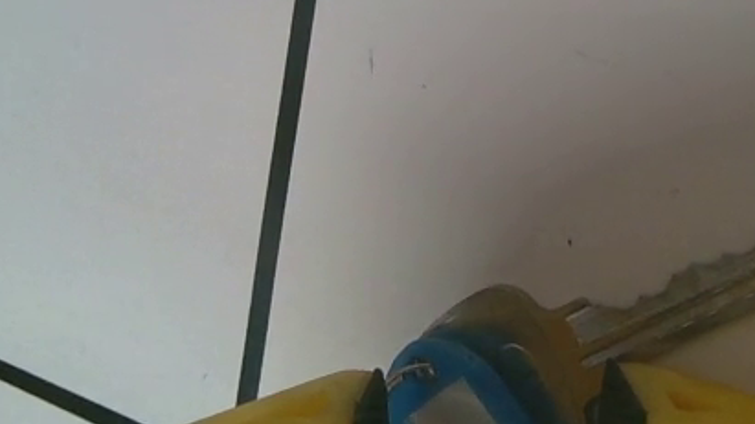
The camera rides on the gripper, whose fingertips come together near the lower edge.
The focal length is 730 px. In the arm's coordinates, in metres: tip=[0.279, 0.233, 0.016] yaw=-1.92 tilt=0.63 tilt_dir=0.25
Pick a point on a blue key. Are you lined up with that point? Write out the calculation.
Blue key: at (528, 397)
Where the gripper would land if it went straight down: (496, 405)
Offset right in the image: about 0.005 m
Offset up in the image: about 0.003 m
Image right, in the arm's axes = (cos(yaw), sin(yaw)) = (cos(-1.92), sin(-1.92)) = (-0.342, -0.940)
Image up, in the arm's axes = (-sin(yaw), cos(yaw)) = (0.940, -0.342)
Move = offset right * image right + offset up * image up = 0.005 * (-0.342, -0.940) + 0.003 * (0.940, -0.342) = (0.001, -0.006) m
Goal = tip + move = (0.279, 0.233) + (0.001, -0.006) = (0.280, 0.227) m
Distance to move = sqrt(0.001^2 + (-0.006)^2) = 0.006 m
Lined up (within 0.02 m)? 0.006 < 0.02, so yes
